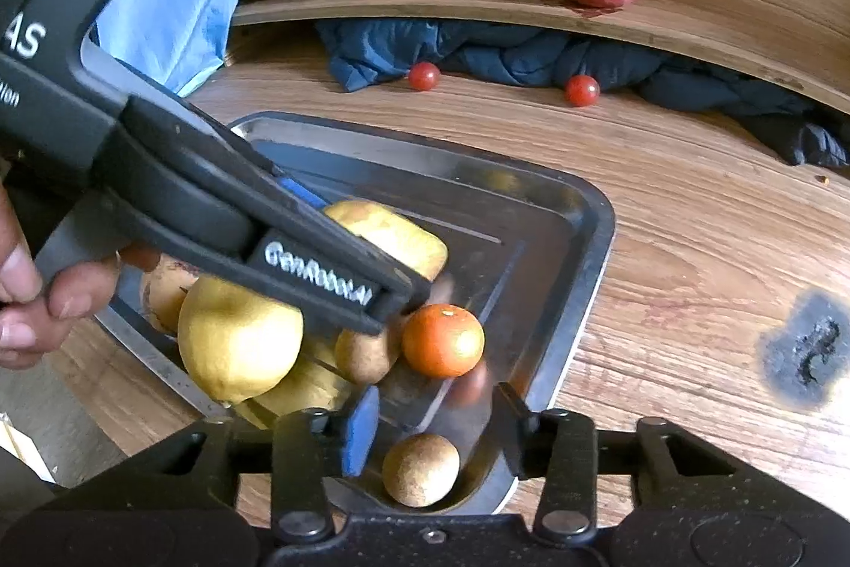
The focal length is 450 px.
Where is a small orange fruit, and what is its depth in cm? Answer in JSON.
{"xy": [444, 339], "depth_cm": 17.3}
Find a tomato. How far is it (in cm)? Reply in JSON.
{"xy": [580, 87], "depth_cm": 29.2}
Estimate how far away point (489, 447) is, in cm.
16.8
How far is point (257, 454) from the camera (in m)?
0.084
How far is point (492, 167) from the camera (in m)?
0.253
